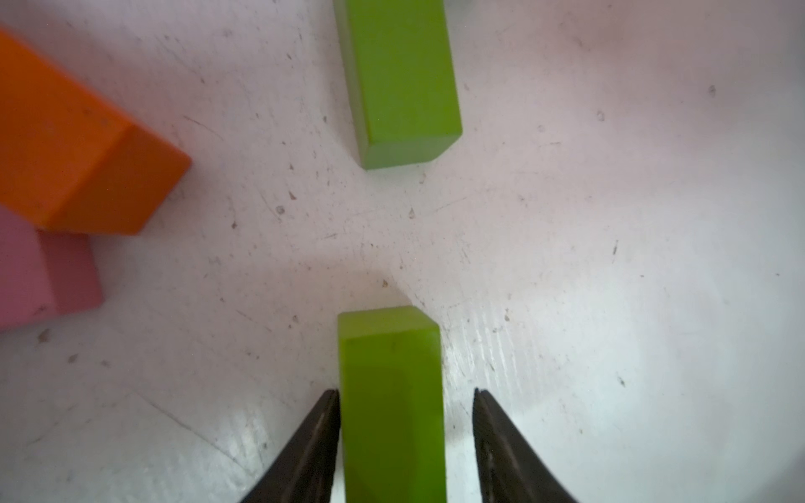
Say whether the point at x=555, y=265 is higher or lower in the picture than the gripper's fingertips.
Higher
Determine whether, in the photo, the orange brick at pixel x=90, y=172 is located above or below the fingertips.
Above
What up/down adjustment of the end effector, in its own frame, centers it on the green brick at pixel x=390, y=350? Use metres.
Up: 0.028 m
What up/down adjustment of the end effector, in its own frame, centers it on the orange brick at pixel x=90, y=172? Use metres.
Up: 0.074 m
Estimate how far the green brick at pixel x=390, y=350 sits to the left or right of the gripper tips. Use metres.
Left: 0.004 m
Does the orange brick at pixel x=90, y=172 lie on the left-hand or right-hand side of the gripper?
Left
